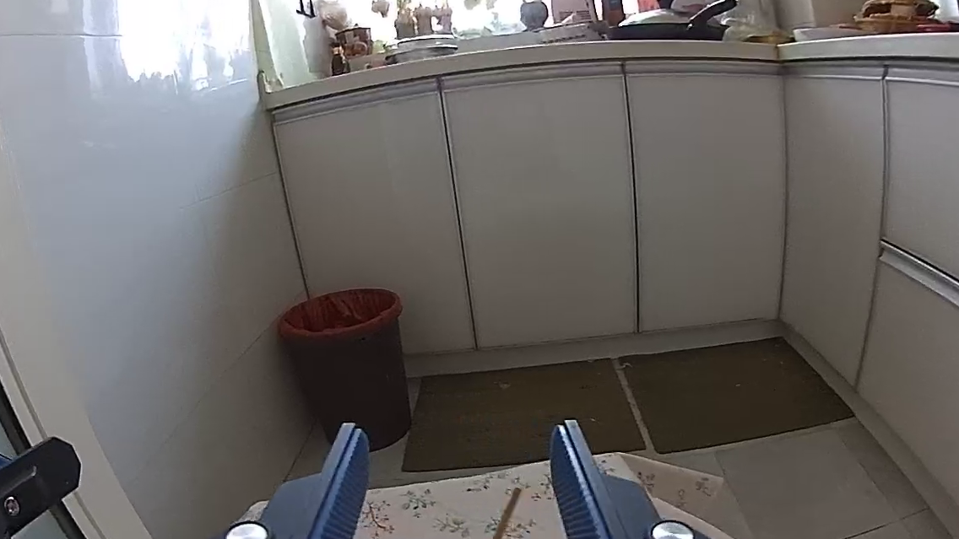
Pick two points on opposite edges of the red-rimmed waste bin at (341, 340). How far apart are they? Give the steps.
Actual span ≈ 22.1 cm
Opposite edges: (298, 374), (403, 366)
Apparent span = sqrt((403 - 298)^2 + (374 - 366)^2) = 105 px
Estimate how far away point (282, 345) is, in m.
1.094
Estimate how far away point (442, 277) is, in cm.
121.6
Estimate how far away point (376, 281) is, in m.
1.233
